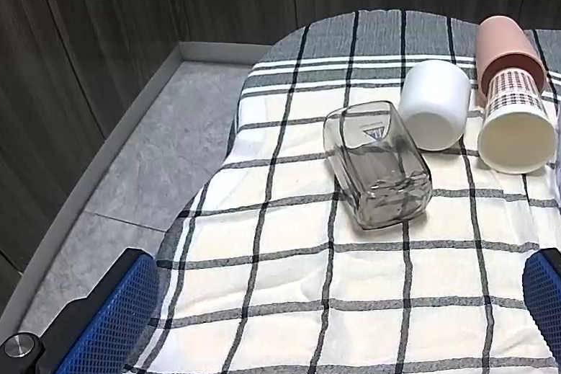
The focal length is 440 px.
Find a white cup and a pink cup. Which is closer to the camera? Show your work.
White cup: at (436, 104), depth ≈ 38.1 cm
Pink cup: at (505, 49), depth ≈ 42.9 cm
Depths: 38.1 < 42.9
Answer: white cup
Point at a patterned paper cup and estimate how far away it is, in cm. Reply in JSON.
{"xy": [515, 122], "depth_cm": 36.4}
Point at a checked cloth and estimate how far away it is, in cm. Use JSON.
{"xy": [382, 359], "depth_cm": 27.2}
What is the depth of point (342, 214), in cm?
36.6
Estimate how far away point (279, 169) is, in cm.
40.3
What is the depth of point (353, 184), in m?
0.34
